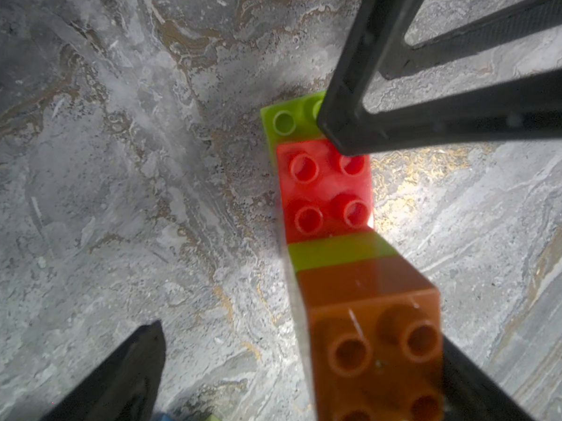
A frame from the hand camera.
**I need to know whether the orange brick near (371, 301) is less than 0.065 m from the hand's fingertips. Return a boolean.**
True

